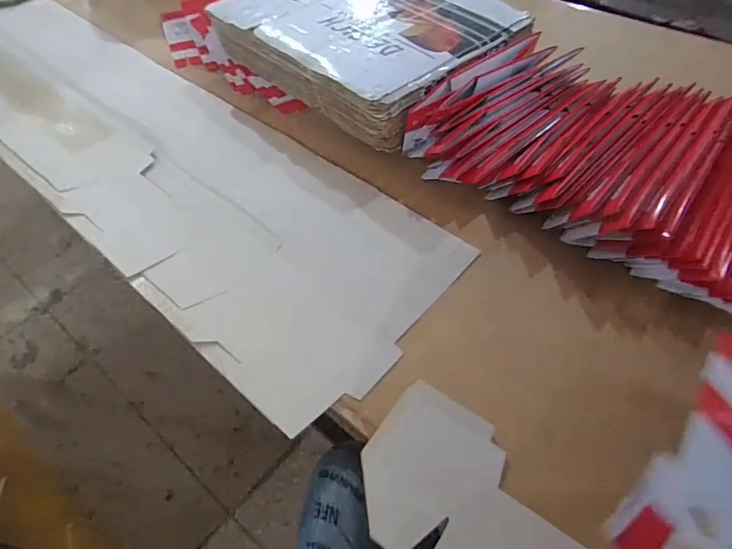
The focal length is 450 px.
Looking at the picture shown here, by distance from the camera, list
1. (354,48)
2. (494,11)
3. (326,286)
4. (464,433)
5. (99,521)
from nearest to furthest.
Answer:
(464,433) < (326,286) < (354,48) < (494,11) < (99,521)

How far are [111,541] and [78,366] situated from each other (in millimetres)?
514

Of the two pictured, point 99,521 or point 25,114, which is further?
point 99,521

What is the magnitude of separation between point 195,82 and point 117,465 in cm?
98.0

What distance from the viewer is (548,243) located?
2.181 ft

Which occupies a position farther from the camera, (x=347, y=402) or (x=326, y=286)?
(x=326, y=286)

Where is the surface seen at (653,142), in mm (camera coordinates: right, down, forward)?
(436, -200, 640)

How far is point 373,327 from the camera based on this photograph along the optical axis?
60.3 cm

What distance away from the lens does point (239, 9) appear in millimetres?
889

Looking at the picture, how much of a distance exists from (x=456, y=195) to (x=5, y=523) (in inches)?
51.13

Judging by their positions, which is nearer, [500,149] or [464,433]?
[464,433]

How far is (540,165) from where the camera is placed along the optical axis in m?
0.667

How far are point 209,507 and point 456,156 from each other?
1.022 metres

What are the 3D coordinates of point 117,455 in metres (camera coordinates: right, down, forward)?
(-0.650, 0.478, 1.245)

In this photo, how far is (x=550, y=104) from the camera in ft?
2.469

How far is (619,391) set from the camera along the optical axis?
524 millimetres

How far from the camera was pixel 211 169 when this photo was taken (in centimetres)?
81.6

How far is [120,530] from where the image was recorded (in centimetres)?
112.7

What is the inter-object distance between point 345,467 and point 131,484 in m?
0.914

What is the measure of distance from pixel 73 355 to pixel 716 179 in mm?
1646

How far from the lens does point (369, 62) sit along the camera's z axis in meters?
0.751

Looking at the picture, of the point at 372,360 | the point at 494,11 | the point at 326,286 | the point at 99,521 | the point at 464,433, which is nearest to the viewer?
the point at 464,433

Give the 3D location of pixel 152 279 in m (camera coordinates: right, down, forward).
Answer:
(-0.302, 0.007, 0.670)
